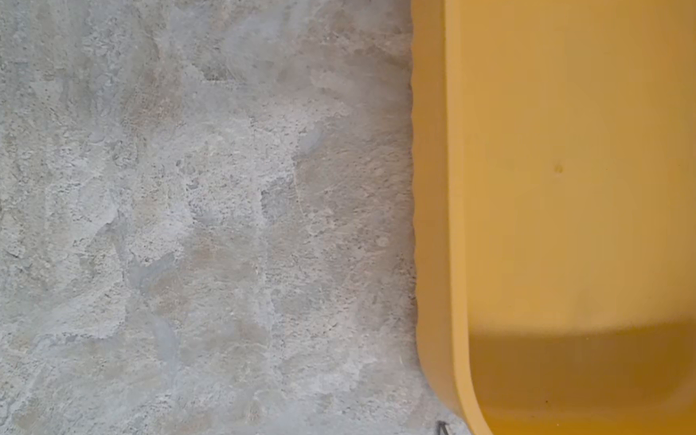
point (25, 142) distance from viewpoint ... 220 mm
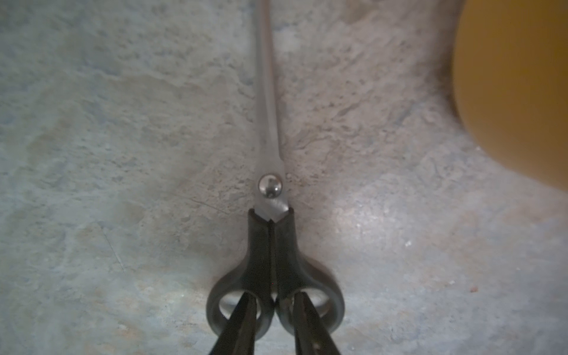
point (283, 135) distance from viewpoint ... 68 mm
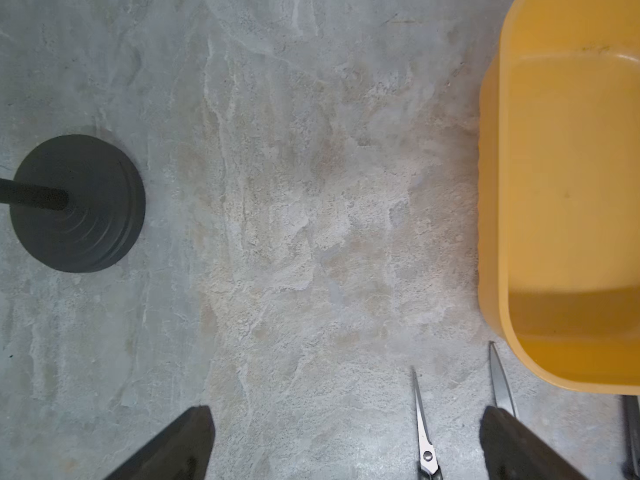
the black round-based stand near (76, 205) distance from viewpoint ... 257 mm
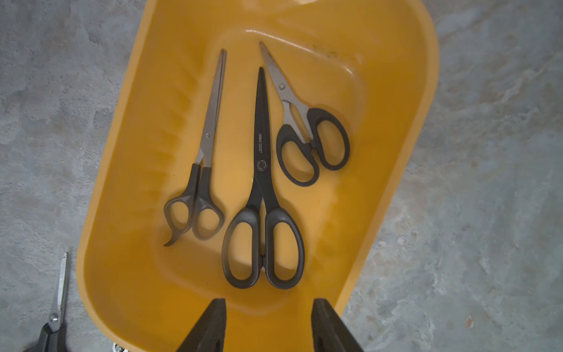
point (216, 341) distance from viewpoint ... 72 mm
